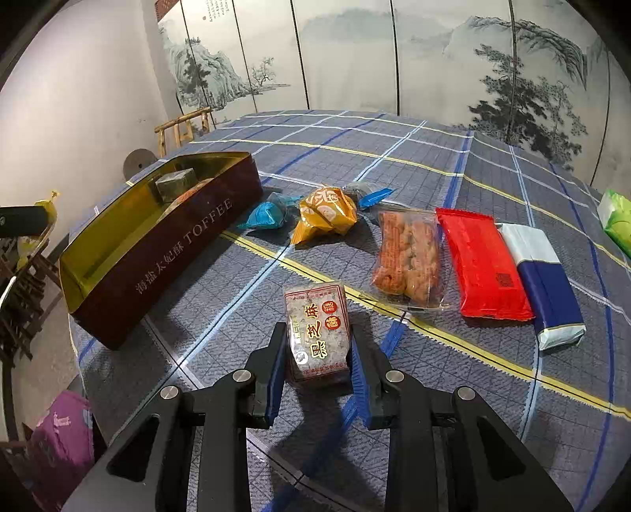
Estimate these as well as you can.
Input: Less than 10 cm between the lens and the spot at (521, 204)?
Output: No.
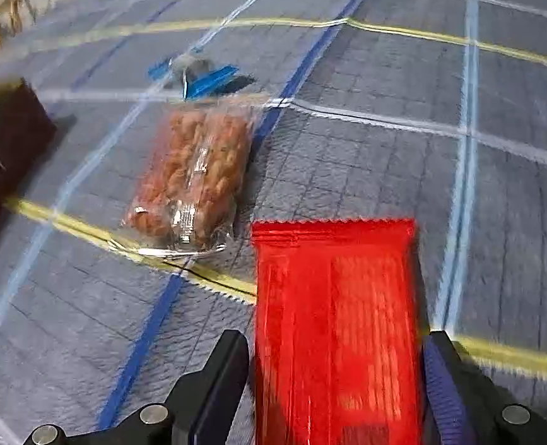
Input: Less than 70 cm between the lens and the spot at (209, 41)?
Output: Yes.
